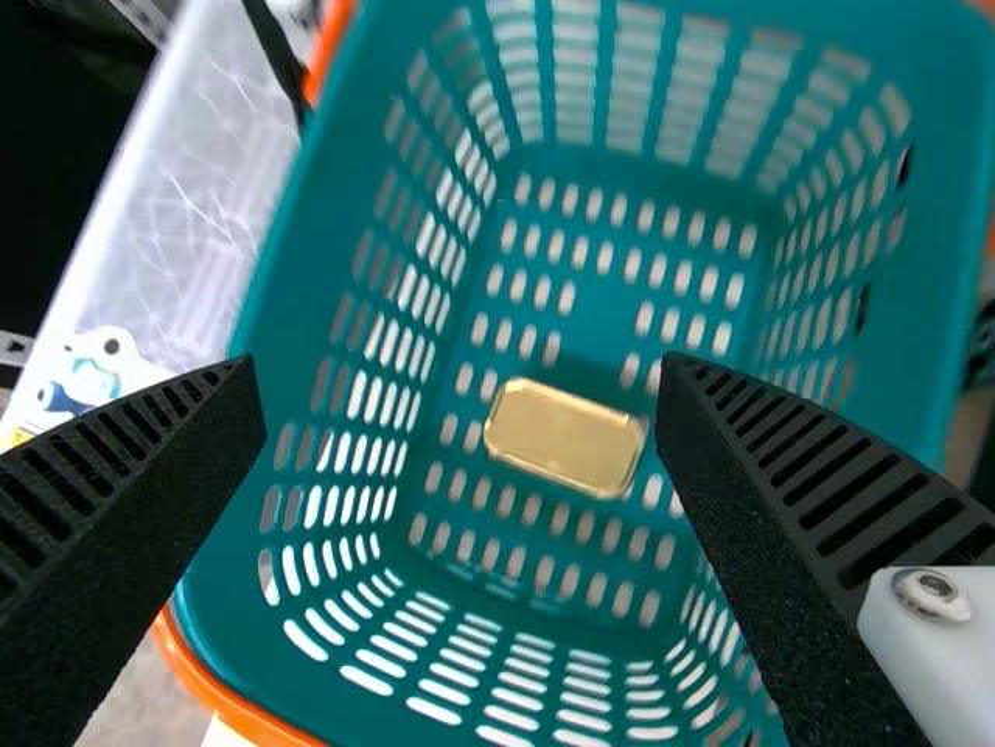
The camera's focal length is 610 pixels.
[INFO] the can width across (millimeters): 52
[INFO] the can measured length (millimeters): 91
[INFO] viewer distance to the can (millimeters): 360
